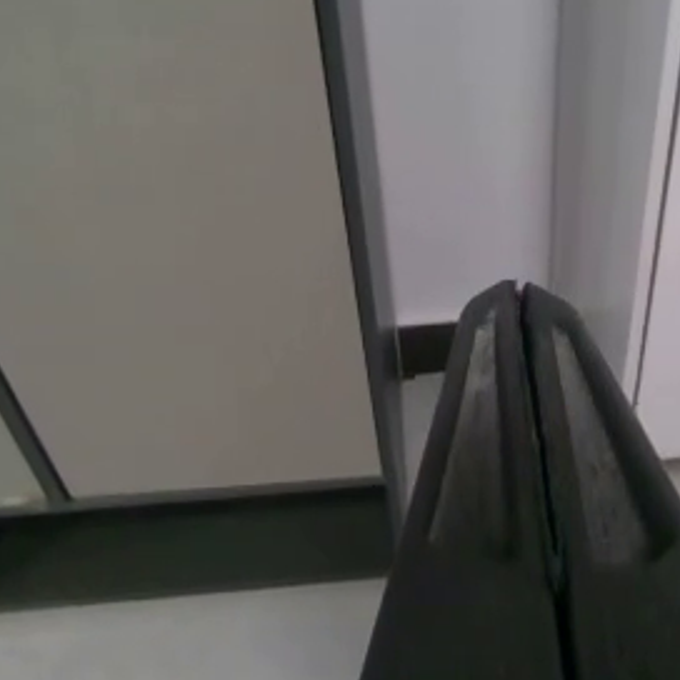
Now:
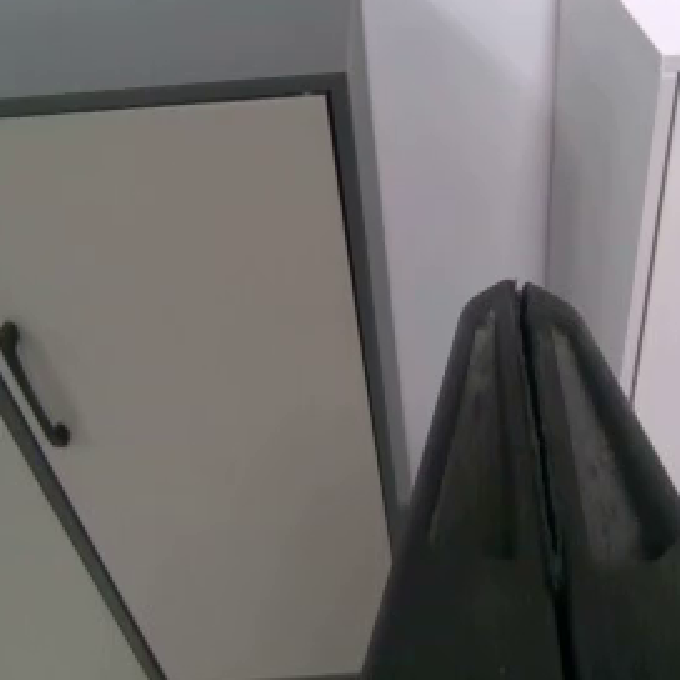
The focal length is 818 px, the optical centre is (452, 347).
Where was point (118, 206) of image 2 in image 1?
out of view
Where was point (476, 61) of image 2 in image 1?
out of view
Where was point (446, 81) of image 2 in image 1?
out of view
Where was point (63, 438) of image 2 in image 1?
out of view
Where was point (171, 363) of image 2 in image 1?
out of view
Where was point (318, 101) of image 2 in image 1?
out of view
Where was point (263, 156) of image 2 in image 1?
out of view
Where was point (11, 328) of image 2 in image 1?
out of view
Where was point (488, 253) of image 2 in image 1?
out of view
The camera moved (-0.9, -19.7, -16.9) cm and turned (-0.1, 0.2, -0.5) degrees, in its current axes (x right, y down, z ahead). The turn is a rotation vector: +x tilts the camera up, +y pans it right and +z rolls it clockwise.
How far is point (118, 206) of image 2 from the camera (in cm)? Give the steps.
Same point in image 1: out of view, so can't triangulate
Estimated depth ≈ 40.9 cm
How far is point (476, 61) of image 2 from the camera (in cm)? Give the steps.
Same point in image 1: out of view, so can't triangulate
Estimated depth ≈ 63.6 cm
